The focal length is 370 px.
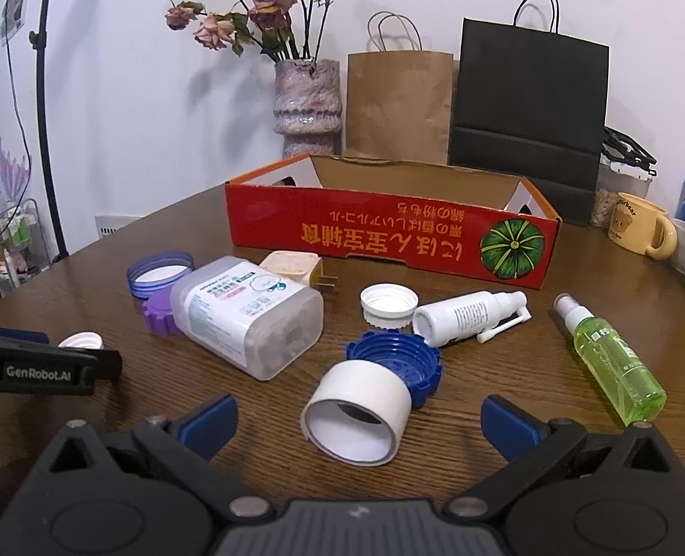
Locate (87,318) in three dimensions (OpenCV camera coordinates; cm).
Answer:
(-22.2, 3.0, 26.8)

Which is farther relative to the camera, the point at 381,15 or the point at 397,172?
the point at 381,15

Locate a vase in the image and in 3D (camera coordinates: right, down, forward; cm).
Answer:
(307, 105), at (-6.6, -31.3, 62.2)

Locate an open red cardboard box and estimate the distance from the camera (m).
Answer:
[390,232], 0.338 m

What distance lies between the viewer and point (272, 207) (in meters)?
0.362

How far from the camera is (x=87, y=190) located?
3.665 ft

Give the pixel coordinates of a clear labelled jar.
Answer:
(246,316)

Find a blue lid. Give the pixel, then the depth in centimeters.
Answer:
[399,356], 20.2 centimeters

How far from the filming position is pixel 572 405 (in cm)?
18.5

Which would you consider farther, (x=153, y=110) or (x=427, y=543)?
(x=153, y=110)

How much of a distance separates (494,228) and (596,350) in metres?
0.143

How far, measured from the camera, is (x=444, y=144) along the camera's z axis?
615 mm

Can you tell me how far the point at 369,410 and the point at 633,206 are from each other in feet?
1.774

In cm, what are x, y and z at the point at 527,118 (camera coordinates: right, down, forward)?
(29.2, -26.4, 51.0)

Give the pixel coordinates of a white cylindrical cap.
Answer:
(357, 411)

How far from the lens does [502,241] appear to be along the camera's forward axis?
30.8 centimetres

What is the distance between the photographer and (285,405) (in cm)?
19.2

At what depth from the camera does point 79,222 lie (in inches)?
47.60

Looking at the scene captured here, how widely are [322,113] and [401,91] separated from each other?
0.486ft

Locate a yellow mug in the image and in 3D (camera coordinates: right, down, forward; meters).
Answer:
(640, 225), at (0.444, -0.091, 0.426)

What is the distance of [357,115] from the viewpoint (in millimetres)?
671

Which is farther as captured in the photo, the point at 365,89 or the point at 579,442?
the point at 365,89

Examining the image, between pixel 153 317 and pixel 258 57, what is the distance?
2.375ft
